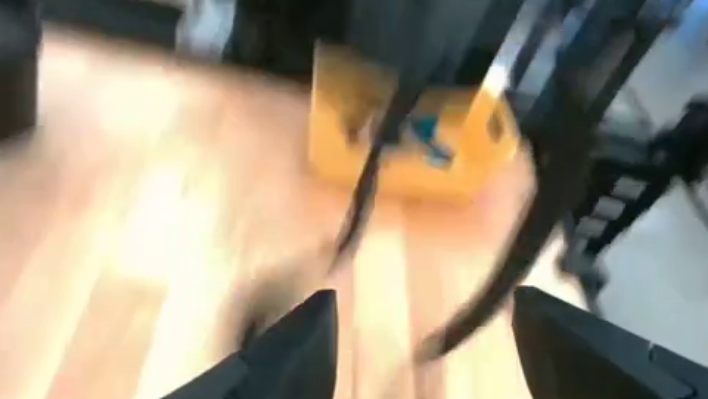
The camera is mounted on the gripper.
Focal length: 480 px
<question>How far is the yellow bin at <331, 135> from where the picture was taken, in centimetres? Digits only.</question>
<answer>42.9</answer>
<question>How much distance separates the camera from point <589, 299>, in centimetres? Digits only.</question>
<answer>46.1</answer>
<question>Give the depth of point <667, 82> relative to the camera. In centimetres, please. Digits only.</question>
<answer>310.1</answer>
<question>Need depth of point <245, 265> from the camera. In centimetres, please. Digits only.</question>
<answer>38.7</answer>
